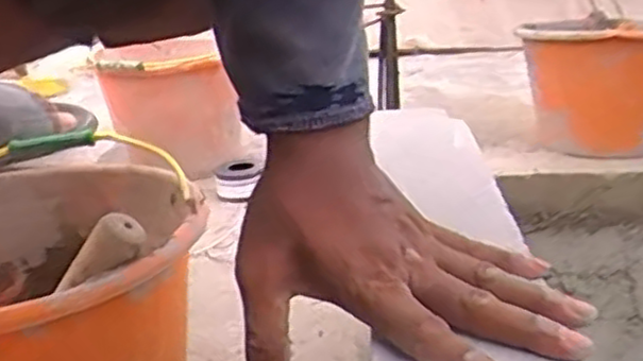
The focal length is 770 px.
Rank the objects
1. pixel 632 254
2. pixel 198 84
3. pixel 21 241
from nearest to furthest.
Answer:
pixel 21 241 → pixel 632 254 → pixel 198 84

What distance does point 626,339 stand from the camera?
1.18m

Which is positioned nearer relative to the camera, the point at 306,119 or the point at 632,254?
the point at 306,119

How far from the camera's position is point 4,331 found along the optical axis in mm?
477

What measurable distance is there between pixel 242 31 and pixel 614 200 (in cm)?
97.5

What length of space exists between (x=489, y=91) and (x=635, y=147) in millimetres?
740

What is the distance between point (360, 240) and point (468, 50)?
206.2 cm

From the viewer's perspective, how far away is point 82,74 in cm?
130.0

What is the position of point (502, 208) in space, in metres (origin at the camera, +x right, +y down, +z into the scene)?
(0.127, 0.020, 0.542)

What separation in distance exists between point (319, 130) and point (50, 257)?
0.44m

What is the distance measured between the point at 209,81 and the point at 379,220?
988 mm

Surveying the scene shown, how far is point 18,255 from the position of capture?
739mm

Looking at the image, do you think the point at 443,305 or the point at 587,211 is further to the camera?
the point at 587,211

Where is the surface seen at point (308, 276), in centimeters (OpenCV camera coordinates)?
(-0.6, 4.8, 38.6)

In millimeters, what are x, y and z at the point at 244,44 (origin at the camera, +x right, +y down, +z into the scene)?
(-39, -70, 397)

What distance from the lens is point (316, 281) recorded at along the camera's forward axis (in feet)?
1.27

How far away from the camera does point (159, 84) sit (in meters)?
1.40

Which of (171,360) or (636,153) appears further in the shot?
(636,153)

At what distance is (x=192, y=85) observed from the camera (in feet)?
4.49

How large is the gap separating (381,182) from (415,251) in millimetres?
43

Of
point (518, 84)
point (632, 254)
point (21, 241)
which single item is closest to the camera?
point (21, 241)

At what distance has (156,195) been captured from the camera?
0.69 metres

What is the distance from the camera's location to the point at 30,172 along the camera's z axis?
739 millimetres
